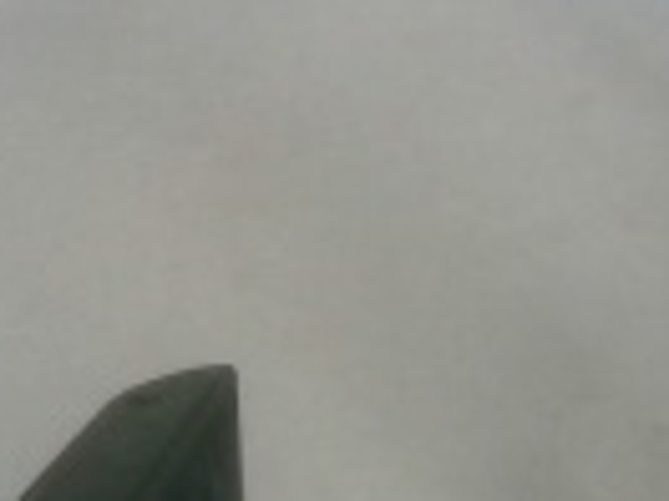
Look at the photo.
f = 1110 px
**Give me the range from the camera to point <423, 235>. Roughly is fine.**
The camera is 183mm from point <423, 235>.

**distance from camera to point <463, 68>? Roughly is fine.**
I'd estimate 195mm.

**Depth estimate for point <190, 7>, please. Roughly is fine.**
214mm from the camera.

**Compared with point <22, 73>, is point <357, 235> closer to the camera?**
Yes.

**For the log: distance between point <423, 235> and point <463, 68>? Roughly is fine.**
Somewhere around 33mm.

